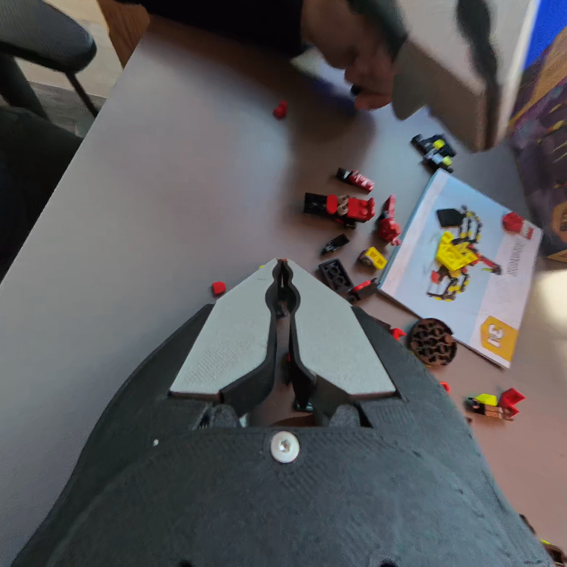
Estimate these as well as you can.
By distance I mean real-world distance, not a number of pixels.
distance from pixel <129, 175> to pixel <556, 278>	34.9 centimeters.
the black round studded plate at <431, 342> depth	16.0 centimeters.
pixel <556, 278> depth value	19.8 centimeters.
